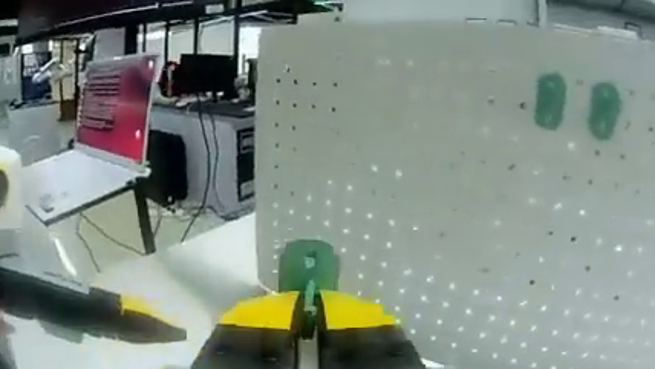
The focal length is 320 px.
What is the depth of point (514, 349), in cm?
23.2
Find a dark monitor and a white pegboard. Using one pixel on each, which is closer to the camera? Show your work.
Dark monitor: at (201, 74), depth ≈ 289.1 cm
White pegboard: at (562, 261), depth ≈ 20.4 cm
Compare the depths: 20.4 < 289.1
Answer: white pegboard
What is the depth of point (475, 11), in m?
2.205
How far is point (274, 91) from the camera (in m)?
0.379
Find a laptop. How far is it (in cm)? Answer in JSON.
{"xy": [72, 181], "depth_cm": 54.3}
